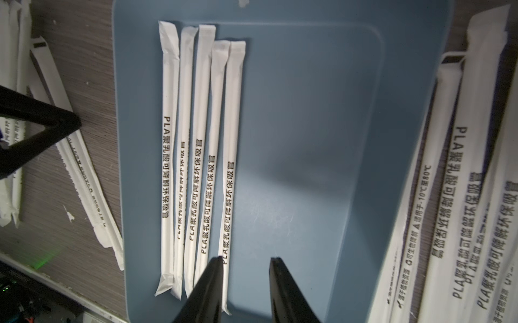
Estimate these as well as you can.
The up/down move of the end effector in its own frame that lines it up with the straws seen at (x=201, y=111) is 2 inches up.
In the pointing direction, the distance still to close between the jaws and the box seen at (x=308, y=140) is 3 inches.
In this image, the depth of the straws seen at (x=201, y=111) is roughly 6 inches.
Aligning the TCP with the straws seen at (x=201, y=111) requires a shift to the left.
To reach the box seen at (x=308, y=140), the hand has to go right.
